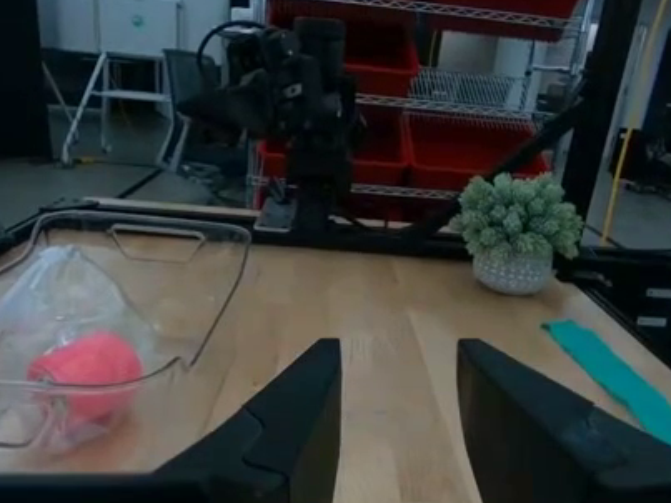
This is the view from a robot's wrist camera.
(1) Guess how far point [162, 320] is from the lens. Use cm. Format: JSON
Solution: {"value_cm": 51.8}
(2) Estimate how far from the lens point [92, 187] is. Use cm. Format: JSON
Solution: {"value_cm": 384.5}
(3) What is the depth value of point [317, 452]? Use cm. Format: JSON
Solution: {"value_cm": 7.3}
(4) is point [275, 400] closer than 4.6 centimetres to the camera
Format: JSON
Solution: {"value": false}
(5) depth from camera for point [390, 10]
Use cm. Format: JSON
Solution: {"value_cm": 183.7}
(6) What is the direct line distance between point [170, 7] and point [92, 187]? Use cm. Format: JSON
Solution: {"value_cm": 175.0}
